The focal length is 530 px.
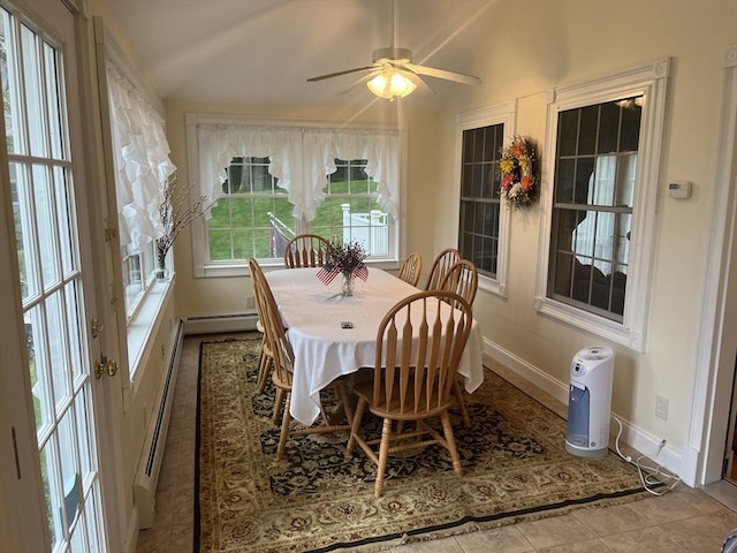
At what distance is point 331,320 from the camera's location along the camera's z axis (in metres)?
2.84

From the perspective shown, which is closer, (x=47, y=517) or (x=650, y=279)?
(x=47, y=517)

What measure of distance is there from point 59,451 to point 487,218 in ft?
12.6

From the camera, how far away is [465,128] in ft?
15.9

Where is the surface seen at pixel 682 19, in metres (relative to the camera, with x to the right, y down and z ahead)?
(1.55, -1.27, 2.63)

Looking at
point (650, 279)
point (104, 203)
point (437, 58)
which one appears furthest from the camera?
point (437, 58)

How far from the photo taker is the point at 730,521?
7.82 feet

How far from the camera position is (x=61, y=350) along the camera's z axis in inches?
58.5

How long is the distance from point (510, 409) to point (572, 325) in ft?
2.27

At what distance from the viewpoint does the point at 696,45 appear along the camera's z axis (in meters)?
2.56

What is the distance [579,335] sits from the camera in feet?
11.4

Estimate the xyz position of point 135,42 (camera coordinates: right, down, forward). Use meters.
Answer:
(-1.41, -1.42, 3.22)

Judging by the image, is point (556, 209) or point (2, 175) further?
point (556, 209)

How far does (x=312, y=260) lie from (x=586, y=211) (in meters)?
2.35

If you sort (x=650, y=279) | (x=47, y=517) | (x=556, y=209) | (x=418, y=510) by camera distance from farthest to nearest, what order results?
(x=556, y=209), (x=650, y=279), (x=418, y=510), (x=47, y=517)

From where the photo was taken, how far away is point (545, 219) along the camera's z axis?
12.4ft

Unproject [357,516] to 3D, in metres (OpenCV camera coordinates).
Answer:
(-0.05, 1.08, 2.38)

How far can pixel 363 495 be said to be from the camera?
8.30ft

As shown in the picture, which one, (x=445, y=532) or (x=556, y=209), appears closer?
(x=445, y=532)

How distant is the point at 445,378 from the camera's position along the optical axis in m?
2.59

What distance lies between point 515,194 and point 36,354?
3.36m

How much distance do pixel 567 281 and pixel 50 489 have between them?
3204 mm

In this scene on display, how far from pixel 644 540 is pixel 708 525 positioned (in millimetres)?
356
